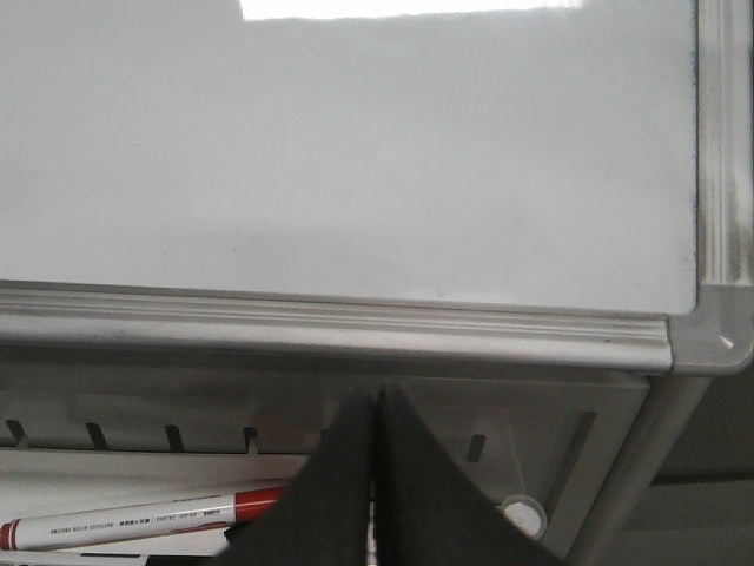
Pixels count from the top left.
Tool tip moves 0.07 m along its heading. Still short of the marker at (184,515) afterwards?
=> yes
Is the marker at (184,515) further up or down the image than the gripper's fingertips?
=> down
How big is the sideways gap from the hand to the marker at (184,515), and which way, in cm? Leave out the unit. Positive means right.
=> -9.8
